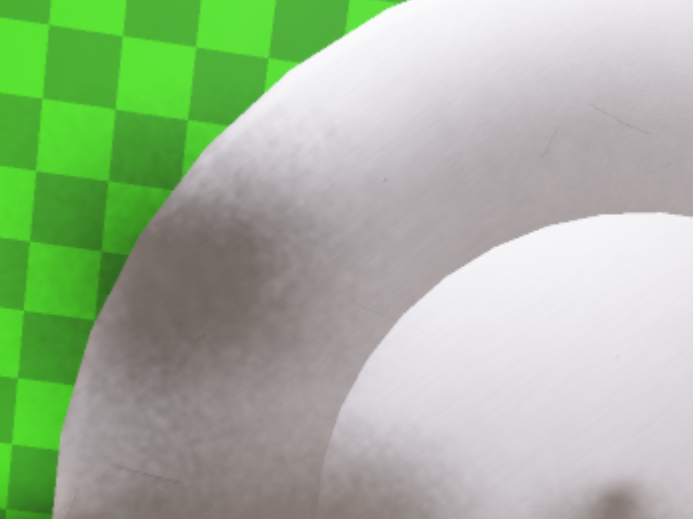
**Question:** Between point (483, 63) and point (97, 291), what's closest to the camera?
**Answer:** Point (483, 63)

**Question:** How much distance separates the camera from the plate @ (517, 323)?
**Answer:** 17.2 centimeters

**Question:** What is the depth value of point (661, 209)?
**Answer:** 16.8 centimeters

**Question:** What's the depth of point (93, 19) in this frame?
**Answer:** 17.0 centimeters

